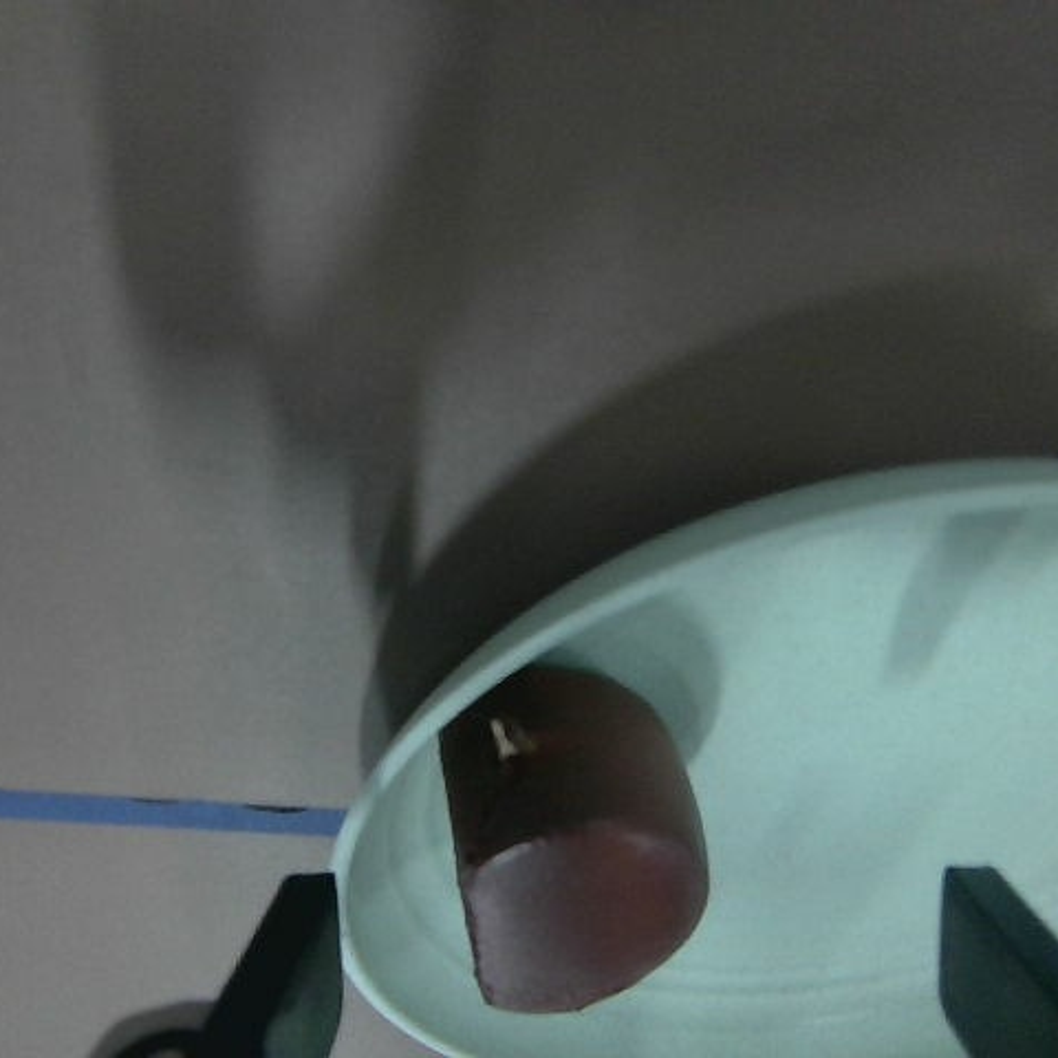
the bun overall length (cm):
6
line length the bun near x=574, y=849 to the plate near x=946, y=728 (cm):
9
the bun width estimate (cm):
4
